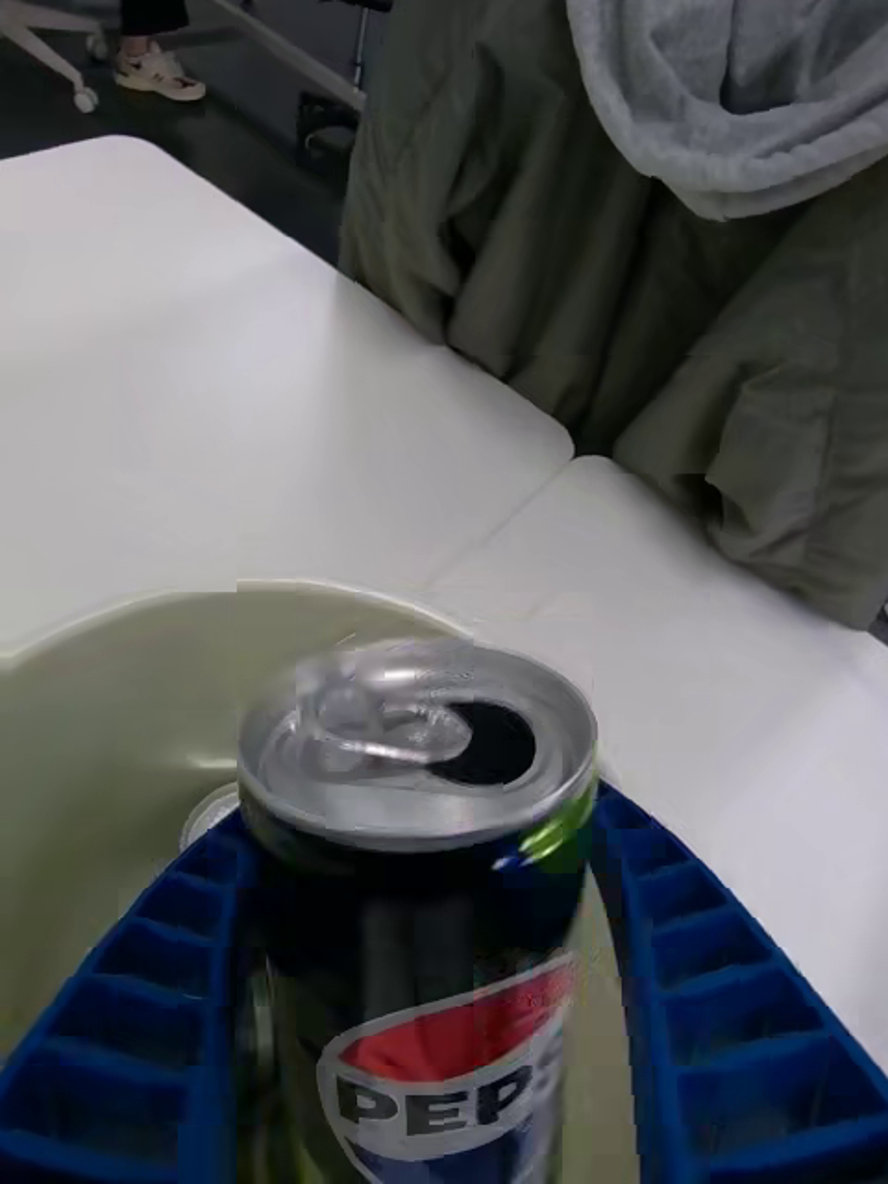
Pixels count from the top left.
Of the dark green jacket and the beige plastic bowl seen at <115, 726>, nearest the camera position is the beige plastic bowl.
